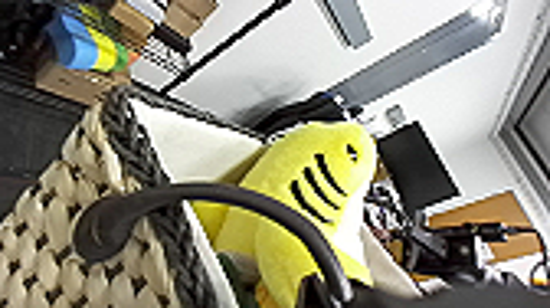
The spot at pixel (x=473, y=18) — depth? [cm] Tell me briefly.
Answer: Roughly 174 cm from the viewpoint.
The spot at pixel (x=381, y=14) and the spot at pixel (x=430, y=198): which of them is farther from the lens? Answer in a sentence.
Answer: The spot at pixel (x=430, y=198) is further away.
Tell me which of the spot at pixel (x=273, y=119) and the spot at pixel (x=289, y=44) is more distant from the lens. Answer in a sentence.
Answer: I'd go with the spot at pixel (x=273, y=119).
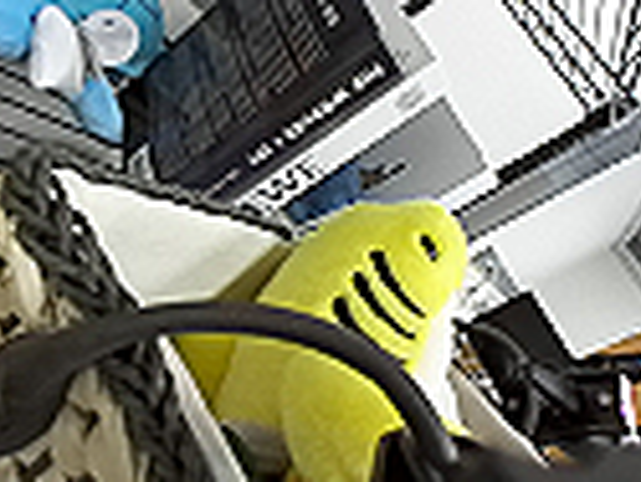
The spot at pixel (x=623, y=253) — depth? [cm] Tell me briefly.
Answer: Roughly 405 cm from the viewpoint.
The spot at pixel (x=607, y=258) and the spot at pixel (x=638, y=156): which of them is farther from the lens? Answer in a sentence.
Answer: The spot at pixel (x=607, y=258) is further away.
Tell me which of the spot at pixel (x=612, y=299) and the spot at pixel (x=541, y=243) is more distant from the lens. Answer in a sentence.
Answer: I'd go with the spot at pixel (x=612, y=299).
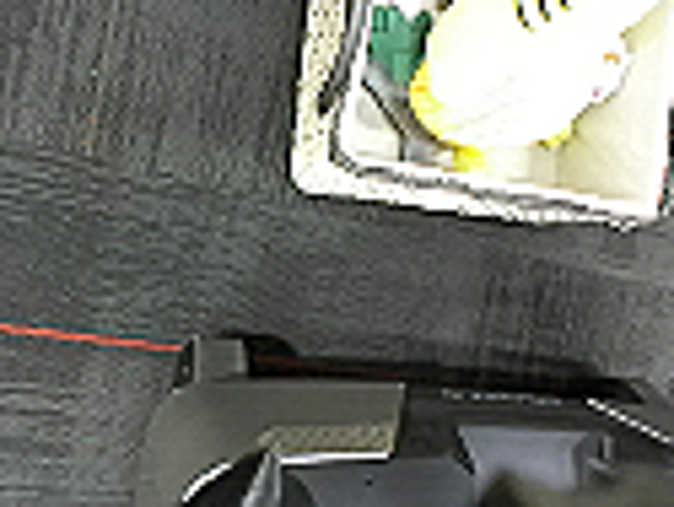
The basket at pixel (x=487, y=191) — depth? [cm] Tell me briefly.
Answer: Roughly 47 cm from the viewpoint.
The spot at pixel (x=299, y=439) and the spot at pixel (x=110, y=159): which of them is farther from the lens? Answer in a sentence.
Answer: The spot at pixel (x=110, y=159) is further away.
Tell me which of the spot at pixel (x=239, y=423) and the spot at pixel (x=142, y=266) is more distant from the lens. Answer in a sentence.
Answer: I'd go with the spot at pixel (x=142, y=266).
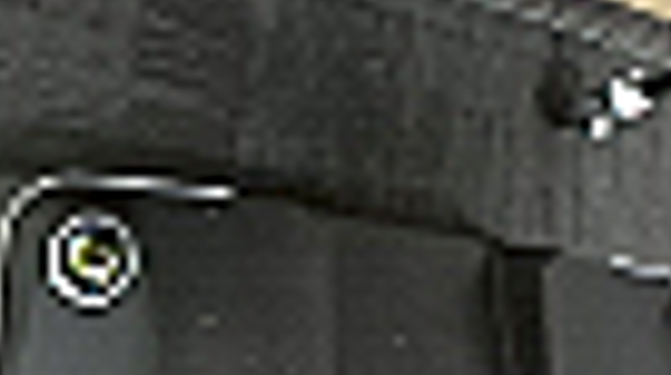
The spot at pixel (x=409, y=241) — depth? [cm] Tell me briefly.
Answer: Roughly 71 cm from the viewpoint.
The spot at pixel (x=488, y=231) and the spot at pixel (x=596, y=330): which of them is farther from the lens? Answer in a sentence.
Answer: The spot at pixel (x=488, y=231) is further away.
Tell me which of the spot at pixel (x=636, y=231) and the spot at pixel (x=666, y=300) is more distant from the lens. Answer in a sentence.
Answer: I'd go with the spot at pixel (x=636, y=231).
